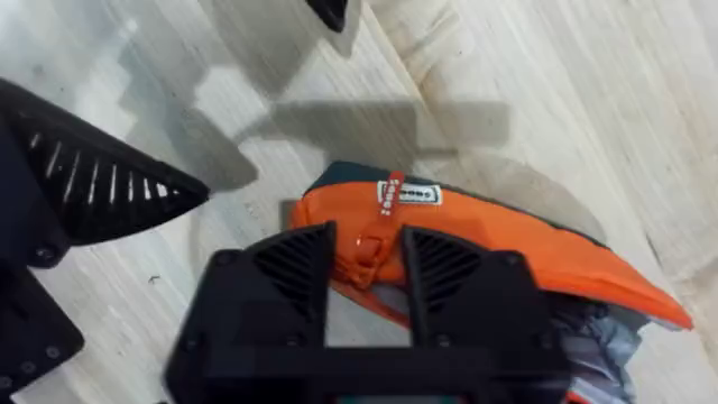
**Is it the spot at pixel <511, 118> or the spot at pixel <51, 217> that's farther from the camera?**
spot at pixel <511, 118>

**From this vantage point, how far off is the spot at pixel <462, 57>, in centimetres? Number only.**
27.0

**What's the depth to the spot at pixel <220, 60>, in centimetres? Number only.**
26.2

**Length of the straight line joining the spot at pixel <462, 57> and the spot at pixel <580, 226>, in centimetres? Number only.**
14.6

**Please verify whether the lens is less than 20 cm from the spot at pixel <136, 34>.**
no

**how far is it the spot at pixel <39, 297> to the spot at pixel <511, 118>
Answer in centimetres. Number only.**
34.2

